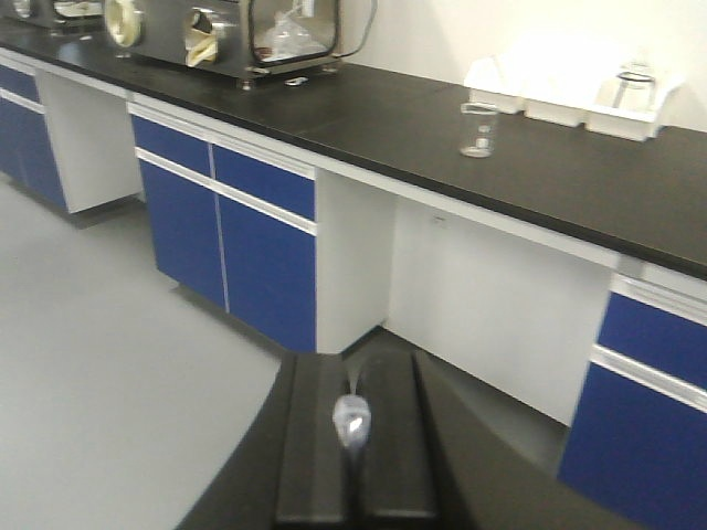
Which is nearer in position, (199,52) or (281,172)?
(281,172)

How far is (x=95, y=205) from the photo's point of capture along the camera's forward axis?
8.348ft

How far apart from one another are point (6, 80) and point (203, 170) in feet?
4.241

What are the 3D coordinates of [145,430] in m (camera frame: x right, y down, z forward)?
(-0.535, 0.470, 1.417)

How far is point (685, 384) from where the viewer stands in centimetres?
85.5

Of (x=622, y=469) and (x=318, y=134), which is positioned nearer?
(x=622, y=469)

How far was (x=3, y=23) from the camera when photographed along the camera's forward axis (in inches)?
94.71

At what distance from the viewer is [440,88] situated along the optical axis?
1.647 meters

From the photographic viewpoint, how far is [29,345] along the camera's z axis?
1.710 metres

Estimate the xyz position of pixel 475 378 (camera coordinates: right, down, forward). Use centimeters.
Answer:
(36.2, 38.3, 160.8)

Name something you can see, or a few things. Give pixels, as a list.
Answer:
- transparent chemical (351, 422)

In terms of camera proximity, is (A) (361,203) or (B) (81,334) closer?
(A) (361,203)

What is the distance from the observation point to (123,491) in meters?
1.257

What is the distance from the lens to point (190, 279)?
71.78 inches

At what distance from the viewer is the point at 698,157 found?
1.165m

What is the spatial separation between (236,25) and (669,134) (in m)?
1.126

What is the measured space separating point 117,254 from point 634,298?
1930 millimetres

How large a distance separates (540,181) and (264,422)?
1.011 m
